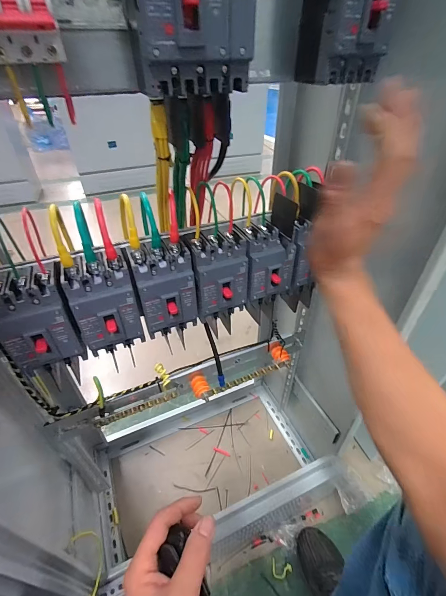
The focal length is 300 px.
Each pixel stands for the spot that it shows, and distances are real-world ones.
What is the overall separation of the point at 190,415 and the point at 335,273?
0.84 m

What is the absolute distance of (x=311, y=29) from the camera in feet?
1.06

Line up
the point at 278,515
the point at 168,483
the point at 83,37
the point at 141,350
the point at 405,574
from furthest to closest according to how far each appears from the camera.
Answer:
the point at 141,350, the point at 168,483, the point at 278,515, the point at 405,574, the point at 83,37

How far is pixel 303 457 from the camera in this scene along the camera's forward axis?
888 millimetres

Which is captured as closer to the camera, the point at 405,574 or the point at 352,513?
the point at 405,574

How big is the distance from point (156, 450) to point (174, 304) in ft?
2.31

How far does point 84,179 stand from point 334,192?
260.8 centimetres

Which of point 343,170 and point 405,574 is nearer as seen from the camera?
point 343,170

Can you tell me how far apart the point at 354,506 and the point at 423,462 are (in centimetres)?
66.7

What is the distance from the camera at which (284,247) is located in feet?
1.44

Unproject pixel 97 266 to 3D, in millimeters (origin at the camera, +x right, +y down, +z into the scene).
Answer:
(-159, -40, 377)

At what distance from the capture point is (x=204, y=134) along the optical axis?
33.4 cm

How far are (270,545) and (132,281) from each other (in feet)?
2.52

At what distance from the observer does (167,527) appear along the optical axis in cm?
31.0

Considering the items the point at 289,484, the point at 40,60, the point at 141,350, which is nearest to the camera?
the point at 40,60

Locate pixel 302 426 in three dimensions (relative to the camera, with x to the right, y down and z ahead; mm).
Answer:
(256, 412, 954)

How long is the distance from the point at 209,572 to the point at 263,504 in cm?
22.4

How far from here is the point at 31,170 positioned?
92.85 inches

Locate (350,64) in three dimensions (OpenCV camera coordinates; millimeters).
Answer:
(141, -258, 329)

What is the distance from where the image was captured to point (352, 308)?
0.33 meters

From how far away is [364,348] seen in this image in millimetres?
336

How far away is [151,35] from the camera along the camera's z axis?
0.24 meters

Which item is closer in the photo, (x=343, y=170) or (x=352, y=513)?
(x=343, y=170)
